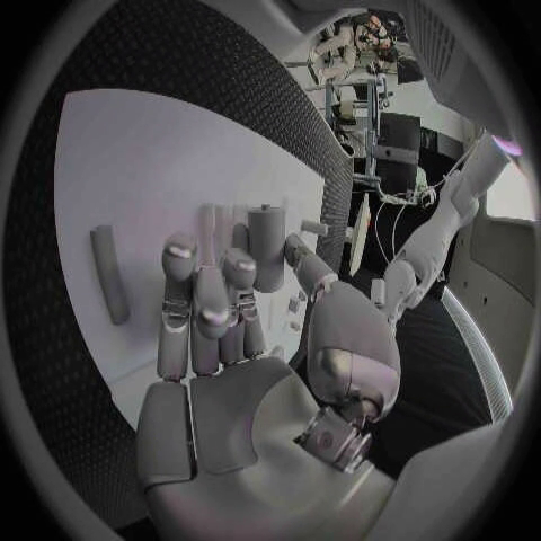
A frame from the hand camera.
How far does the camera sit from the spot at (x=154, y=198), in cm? Depth: 8.5 centimeters.
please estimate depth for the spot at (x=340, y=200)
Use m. The camera is 0.441 meters from the spot at (x=340, y=200).
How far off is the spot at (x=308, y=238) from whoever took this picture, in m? Somewhere near 0.283 meters.
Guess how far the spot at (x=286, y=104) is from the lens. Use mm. Estimated at 157 millimeters.
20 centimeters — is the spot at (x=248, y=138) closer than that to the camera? yes
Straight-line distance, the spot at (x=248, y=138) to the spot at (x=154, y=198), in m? Around 0.100 meters, point to point.
